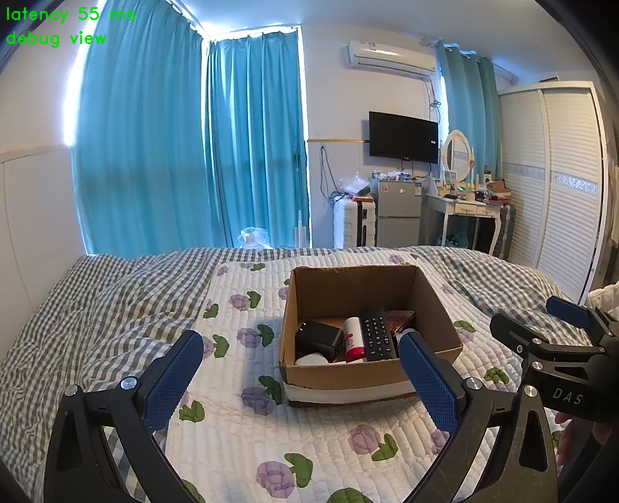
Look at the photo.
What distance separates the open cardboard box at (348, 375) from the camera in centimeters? 23.1
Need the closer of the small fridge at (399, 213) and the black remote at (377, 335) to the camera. black remote
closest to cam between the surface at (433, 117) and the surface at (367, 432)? surface at (367, 432)
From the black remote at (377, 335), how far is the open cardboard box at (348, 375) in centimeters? 12.2
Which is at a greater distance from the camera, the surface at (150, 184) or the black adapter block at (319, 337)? surface at (150, 184)
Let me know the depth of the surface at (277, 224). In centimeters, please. 231.3
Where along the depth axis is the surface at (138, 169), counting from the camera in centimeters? 100.7
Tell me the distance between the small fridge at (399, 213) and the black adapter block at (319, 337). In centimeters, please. 174.0
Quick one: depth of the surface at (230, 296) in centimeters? 45.6
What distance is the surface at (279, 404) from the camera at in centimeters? 27.2
